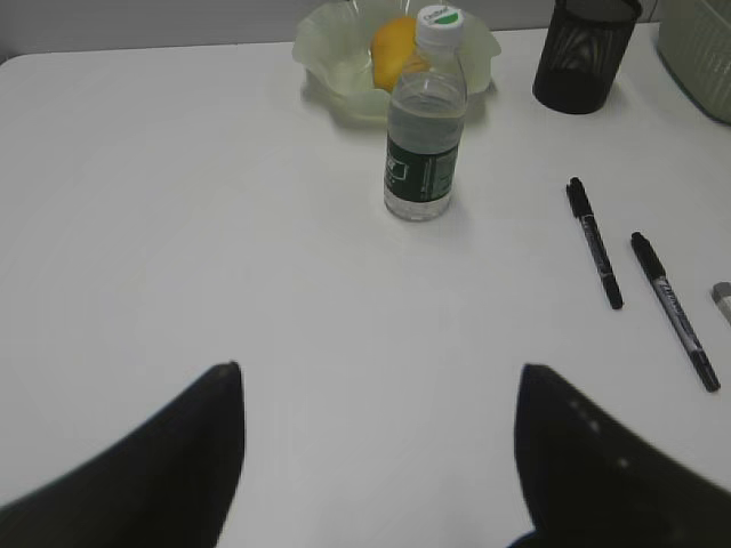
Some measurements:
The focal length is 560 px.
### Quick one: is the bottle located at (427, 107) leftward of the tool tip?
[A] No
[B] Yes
A

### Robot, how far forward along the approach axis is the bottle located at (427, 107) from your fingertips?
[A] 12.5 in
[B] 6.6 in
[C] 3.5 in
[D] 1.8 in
A

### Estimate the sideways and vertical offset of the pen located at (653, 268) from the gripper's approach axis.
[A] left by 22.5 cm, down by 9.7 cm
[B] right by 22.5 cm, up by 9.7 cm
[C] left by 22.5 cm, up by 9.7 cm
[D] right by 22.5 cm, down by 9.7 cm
D

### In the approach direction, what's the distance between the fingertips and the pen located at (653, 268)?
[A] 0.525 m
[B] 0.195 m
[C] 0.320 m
C

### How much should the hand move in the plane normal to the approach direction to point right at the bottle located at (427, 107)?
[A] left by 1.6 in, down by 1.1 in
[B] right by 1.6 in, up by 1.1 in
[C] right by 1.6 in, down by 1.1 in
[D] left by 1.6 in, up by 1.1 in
B

